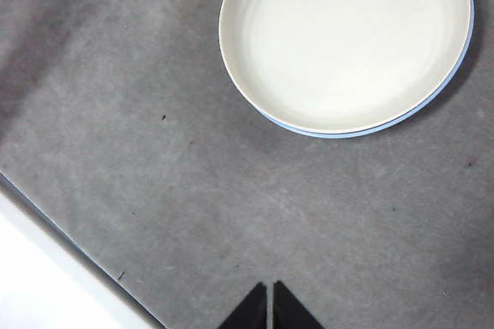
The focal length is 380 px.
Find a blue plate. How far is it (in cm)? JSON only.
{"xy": [329, 133], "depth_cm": 30.7}
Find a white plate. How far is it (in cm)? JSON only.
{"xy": [345, 59], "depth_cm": 33.5}
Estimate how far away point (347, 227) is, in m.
0.311
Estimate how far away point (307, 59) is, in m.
0.347
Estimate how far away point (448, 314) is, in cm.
27.9
